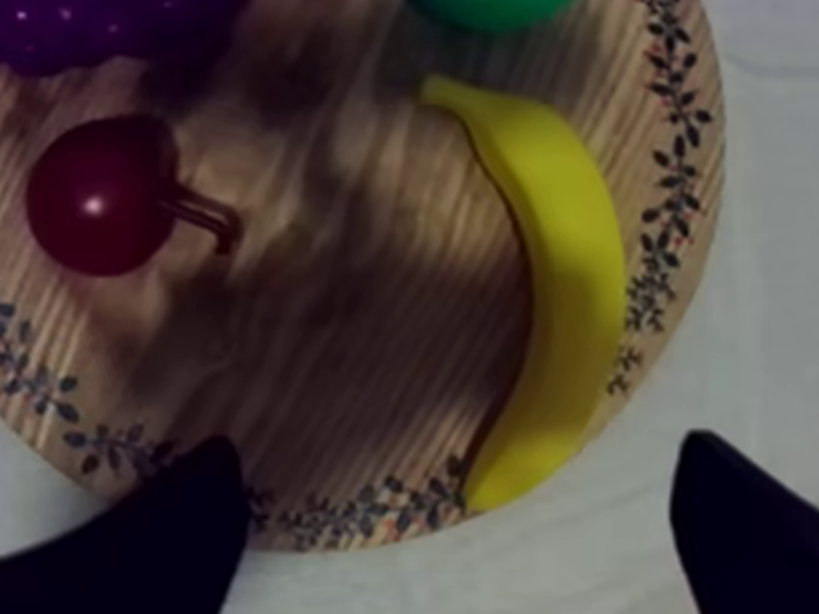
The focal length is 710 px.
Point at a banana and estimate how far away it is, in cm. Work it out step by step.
Pixel: (533, 150)
Endpoints: (513, 98), (554, 471)
Size in the image = √((554 - 513)² + (471 - 98)²) = 375 px
Actual size ≈ 12.4 cm
Distance from the camera = focal length × actual size / size in the image = 710 × 12.4 / 375 = 23.5 cm
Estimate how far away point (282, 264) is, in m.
0.23
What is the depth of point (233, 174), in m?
0.22
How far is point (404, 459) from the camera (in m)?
0.24
